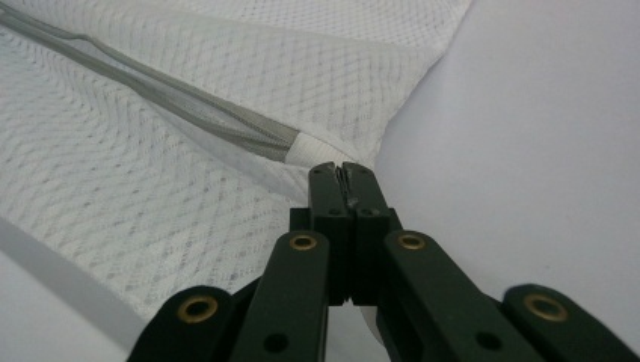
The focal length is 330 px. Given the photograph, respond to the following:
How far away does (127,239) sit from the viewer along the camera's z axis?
0.131 m

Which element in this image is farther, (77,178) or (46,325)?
(77,178)

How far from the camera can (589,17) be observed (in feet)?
0.912

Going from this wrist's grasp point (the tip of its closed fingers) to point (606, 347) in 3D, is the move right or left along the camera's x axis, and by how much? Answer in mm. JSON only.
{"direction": "right", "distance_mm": 34}

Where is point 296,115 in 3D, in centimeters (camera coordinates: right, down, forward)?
(-1.2, -3.4, 17.3)

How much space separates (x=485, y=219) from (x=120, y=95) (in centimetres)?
20.7

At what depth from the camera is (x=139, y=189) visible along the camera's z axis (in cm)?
15.4

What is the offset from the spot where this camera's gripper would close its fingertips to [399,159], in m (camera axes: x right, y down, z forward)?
(0.035, -0.018, 0.066)

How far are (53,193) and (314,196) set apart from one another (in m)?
0.136

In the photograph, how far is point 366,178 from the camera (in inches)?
3.80

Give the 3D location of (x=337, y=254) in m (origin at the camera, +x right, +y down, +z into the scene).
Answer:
(0.004, 0.018, 0.079)

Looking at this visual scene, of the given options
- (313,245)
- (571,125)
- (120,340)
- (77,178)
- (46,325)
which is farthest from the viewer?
(571,125)

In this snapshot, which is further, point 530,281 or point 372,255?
point 530,281

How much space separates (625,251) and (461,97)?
116mm

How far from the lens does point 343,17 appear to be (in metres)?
0.256

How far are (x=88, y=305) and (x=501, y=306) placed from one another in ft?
0.413

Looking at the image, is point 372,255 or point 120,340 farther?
point 120,340

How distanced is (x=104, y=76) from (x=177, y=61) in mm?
46

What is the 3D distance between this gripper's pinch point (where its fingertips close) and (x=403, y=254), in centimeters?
4.6

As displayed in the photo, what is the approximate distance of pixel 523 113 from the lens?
0.204 metres

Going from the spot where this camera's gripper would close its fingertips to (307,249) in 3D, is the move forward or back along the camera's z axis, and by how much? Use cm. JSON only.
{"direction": "back", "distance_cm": 4.4}

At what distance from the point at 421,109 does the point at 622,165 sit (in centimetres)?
11.3

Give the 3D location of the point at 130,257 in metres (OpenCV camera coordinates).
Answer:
(-0.072, 0.029, 0.124)

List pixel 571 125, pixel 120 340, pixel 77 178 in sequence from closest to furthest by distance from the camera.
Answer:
pixel 120 340 < pixel 77 178 < pixel 571 125

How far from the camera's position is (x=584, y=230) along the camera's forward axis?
15.6 centimetres

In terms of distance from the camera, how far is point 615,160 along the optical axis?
0.601 ft

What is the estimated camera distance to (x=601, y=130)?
0.198m
